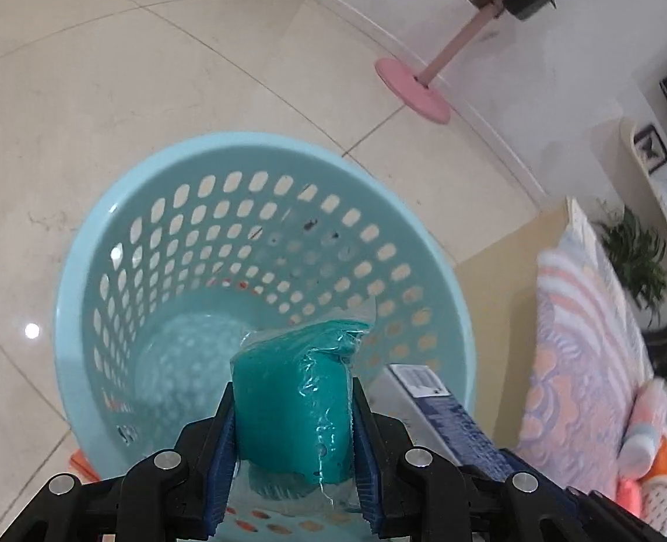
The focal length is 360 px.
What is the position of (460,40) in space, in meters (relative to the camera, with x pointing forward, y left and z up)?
(1.079, -0.491, 0.862)

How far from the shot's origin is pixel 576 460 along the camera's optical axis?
6.61 inches

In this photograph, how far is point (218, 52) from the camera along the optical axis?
0.807 m

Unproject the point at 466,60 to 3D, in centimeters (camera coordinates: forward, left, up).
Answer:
(130.4, -60.2, 92.7)

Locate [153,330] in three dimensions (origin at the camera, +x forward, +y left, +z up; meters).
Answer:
(0.349, 0.194, -0.062)

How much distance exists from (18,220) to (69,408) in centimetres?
49.0

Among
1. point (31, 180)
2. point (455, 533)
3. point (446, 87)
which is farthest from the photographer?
point (446, 87)

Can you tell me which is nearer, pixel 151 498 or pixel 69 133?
pixel 151 498

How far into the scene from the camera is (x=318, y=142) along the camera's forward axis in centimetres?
81.8

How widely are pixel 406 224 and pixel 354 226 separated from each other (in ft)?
0.145

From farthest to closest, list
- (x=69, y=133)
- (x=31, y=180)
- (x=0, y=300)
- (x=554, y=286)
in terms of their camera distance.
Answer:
(x=69, y=133)
(x=31, y=180)
(x=0, y=300)
(x=554, y=286)

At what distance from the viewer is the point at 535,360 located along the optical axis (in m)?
0.223

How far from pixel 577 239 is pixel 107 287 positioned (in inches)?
17.70

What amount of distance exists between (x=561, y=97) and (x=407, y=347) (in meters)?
1.533

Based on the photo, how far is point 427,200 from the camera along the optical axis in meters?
0.960

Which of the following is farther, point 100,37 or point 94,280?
point 100,37

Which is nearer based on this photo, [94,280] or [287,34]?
[94,280]

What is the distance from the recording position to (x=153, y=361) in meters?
0.349

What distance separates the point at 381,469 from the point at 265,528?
0.129 metres

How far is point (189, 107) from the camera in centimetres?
66.5

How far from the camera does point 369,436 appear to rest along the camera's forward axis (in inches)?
3.32

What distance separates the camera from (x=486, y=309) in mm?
390

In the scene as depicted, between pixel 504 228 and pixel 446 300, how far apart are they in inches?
41.94
